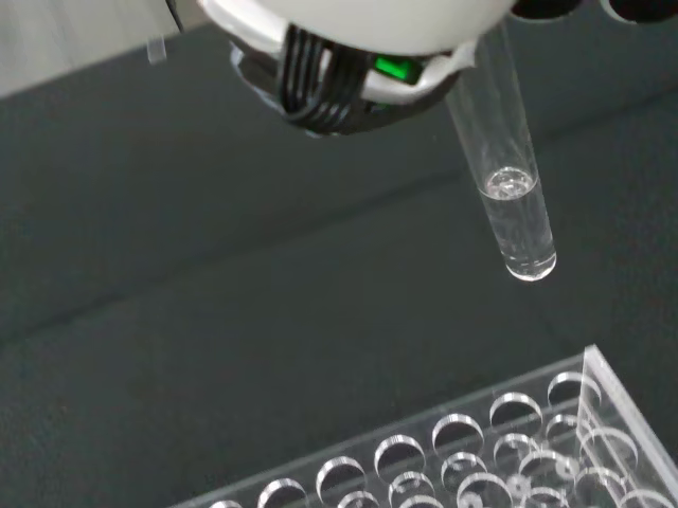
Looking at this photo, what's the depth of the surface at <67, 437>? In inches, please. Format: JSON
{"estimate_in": 14.6}
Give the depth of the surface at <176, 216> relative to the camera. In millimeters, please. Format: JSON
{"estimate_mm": 476}
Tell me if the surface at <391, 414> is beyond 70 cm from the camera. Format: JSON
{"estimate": false}
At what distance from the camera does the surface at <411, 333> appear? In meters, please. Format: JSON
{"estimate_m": 0.368}
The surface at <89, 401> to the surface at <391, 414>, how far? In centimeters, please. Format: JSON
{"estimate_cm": 18.1}
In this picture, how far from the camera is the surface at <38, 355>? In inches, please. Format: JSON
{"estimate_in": 16.4}
